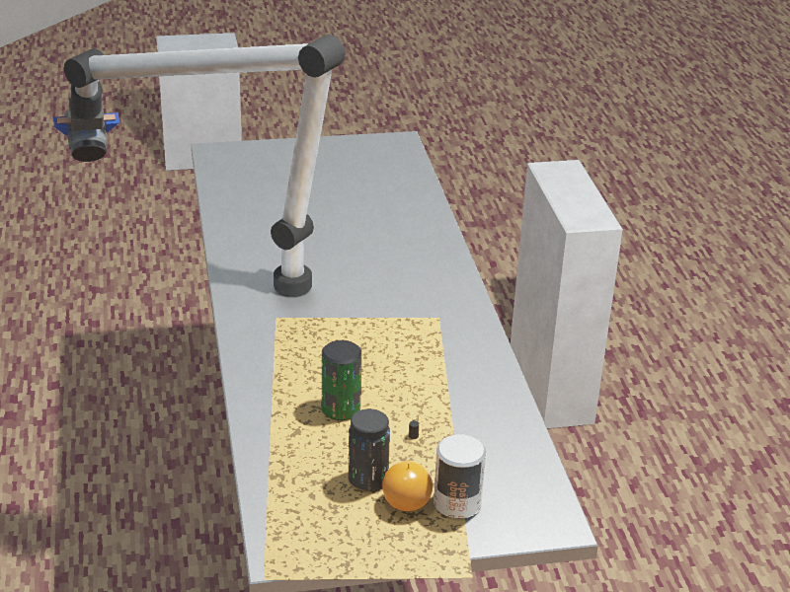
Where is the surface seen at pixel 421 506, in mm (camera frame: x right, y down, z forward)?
(39, 317, 2063)

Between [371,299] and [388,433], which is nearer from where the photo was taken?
[388,433]

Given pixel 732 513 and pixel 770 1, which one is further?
pixel 770 1

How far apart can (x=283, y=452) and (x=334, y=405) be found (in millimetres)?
118

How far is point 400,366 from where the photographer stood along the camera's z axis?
2.391 metres

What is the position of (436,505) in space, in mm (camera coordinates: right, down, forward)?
(64, 318, 2077)

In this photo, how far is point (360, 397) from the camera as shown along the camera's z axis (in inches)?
89.19

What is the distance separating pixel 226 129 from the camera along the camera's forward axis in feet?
15.146

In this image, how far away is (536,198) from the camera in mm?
3457

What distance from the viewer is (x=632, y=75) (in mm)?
5443

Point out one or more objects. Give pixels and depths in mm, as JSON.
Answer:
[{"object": "jar", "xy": [368, 449], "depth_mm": 2065}]

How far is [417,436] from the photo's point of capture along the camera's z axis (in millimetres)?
2225

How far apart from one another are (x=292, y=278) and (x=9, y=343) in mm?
1536

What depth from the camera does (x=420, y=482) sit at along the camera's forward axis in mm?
2045

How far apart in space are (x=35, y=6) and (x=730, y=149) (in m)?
2.818

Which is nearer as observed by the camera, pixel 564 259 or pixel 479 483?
pixel 479 483

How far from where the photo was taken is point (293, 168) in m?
2.420

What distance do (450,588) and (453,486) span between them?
110.8 centimetres
